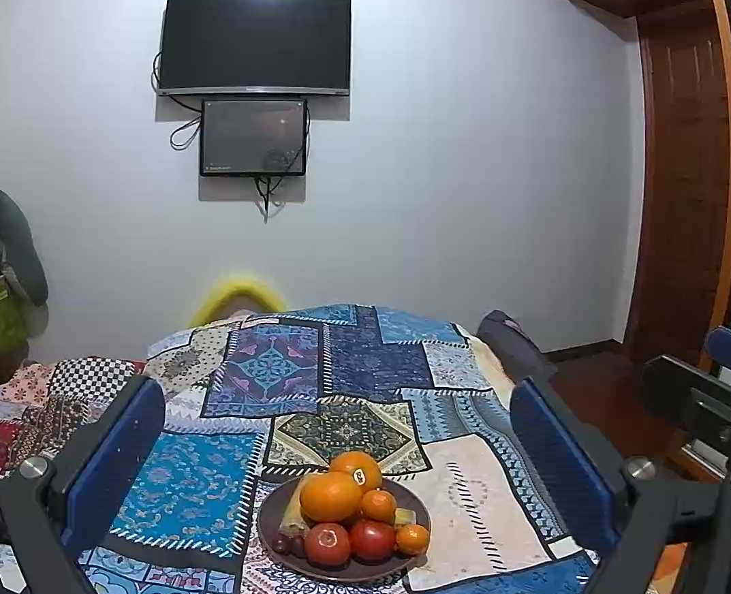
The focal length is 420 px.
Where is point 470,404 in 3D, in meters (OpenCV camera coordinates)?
(0.196, 0.203, 0.749)

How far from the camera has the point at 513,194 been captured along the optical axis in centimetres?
183.1

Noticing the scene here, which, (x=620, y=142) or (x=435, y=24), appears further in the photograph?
(x=620, y=142)

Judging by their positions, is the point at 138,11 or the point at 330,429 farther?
the point at 138,11

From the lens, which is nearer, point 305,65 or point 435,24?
point 305,65

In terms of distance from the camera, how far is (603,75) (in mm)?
1803

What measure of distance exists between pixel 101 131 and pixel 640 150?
106.99 inches

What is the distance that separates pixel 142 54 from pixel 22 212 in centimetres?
80.2

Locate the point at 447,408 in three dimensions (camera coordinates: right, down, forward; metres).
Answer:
(0.149, 0.204, 0.737)

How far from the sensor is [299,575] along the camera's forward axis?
0.350 m

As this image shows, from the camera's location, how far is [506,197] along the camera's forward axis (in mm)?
1826

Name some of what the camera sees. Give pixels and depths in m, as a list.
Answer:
- smaller screen (253, 137): 1.401 m
- dark plate (266, 530): 0.401 m
- dark television (256, 41): 1.303 m
- patchwork bedspread (195, 484): 0.480 m
- wooden wardrobe (678, 174): 1.706 m

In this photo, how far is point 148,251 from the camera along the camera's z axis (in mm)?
1478

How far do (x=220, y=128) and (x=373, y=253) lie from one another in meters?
0.791

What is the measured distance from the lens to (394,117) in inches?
62.60

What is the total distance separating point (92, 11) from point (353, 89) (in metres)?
1.168

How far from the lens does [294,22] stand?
131.6 centimetres

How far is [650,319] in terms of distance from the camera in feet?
6.557
